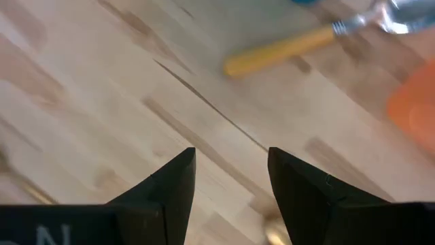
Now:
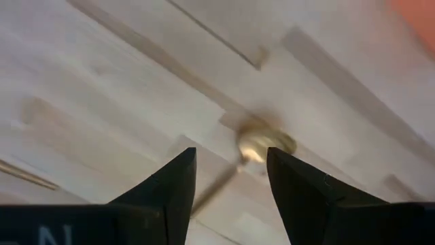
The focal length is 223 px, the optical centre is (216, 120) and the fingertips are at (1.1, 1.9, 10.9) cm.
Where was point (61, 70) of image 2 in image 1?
[131, 150]
